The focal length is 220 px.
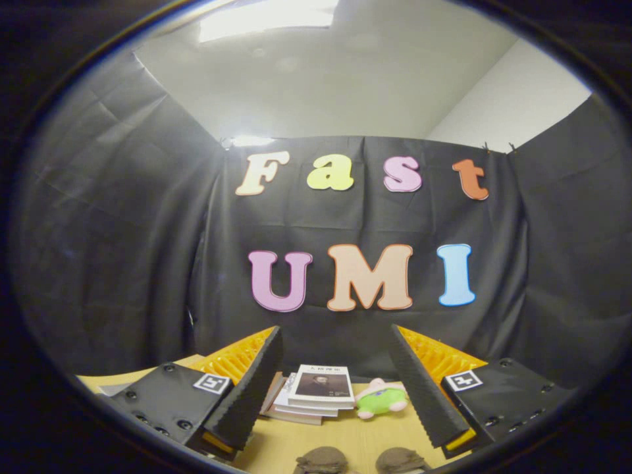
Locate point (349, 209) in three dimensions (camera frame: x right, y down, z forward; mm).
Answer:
(155, -150, 984)

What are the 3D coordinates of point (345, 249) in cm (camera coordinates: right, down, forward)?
(12.7, 5.9, 91.1)

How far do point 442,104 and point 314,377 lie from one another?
249.7 cm

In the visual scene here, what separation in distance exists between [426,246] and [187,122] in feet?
4.748

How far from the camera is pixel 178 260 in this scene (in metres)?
0.892

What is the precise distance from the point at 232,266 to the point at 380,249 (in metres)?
0.684

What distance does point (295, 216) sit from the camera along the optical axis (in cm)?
102.4

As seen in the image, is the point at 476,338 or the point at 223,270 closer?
the point at 476,338

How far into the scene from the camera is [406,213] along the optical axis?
93.4 cm

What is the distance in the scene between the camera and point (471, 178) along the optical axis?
3.021ft

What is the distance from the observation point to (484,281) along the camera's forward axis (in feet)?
2.372

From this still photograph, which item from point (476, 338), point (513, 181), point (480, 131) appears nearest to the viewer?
point (476, 338)

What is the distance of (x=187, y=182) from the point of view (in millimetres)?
968

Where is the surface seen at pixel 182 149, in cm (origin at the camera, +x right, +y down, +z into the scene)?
(-72.4, -53.6, 89.7)

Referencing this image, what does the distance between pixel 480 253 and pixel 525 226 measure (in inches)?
13.80

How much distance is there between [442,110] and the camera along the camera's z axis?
4.998 ft

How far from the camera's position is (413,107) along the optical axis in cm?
158.8

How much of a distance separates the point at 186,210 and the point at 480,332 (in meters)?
1.548

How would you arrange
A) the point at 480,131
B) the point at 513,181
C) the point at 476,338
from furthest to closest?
the point at 480,131, the point at 513,181, the point at 476,338

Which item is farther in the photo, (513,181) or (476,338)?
(513,181)

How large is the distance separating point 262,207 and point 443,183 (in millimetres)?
950

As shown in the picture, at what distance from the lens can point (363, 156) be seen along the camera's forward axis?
43.32 inches

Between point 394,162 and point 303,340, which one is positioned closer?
point 303,340
